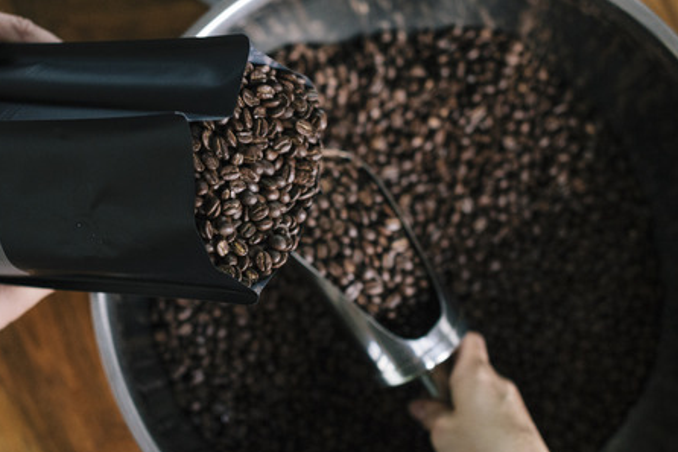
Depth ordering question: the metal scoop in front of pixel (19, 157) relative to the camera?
nope
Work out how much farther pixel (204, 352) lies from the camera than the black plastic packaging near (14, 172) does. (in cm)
23.1 cm
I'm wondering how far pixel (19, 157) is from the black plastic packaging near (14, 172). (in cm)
0.9 cm
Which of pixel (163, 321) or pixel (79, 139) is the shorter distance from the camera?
pixel (79, 139)
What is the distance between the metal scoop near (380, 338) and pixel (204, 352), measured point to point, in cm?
15.4 cm
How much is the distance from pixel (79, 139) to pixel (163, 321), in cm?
27.1 cm
